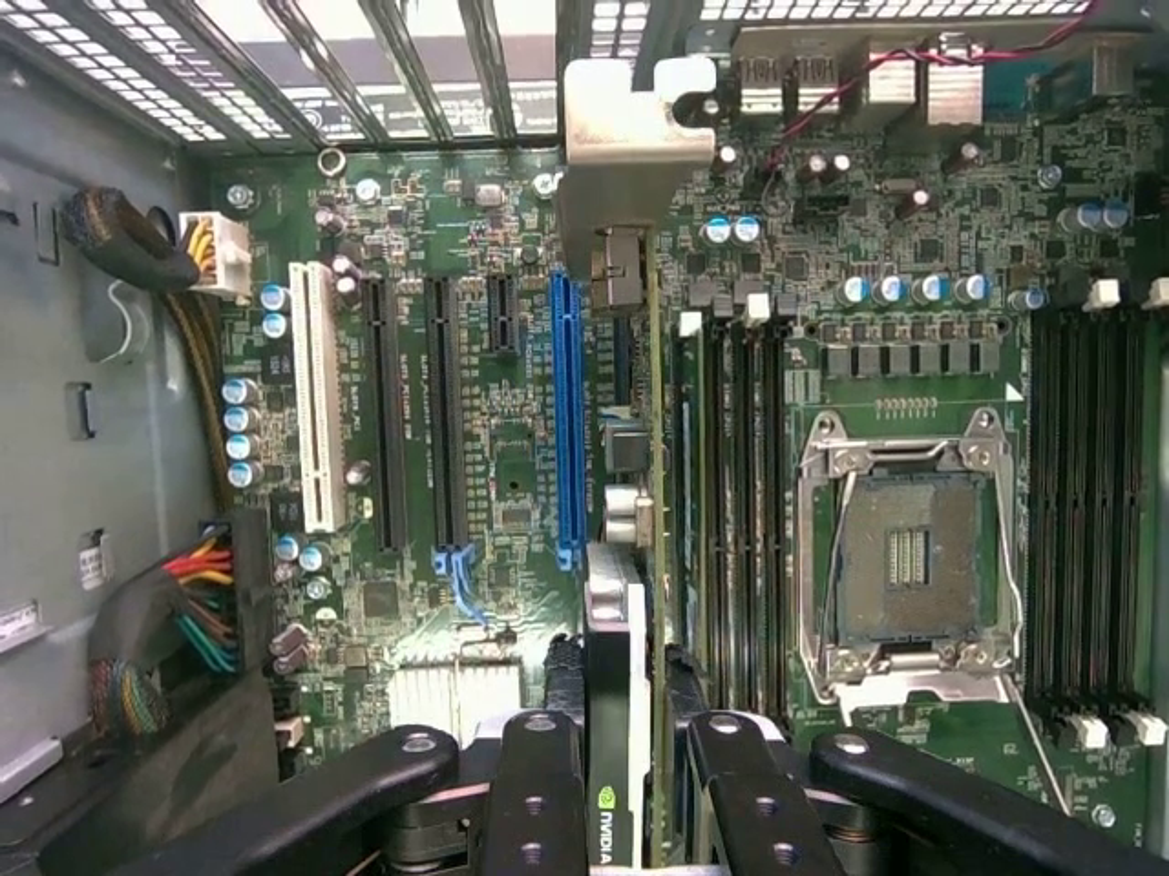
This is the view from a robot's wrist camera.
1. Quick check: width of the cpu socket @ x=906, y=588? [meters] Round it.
0.07 meters.
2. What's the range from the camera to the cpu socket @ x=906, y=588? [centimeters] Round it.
25 centimeters.
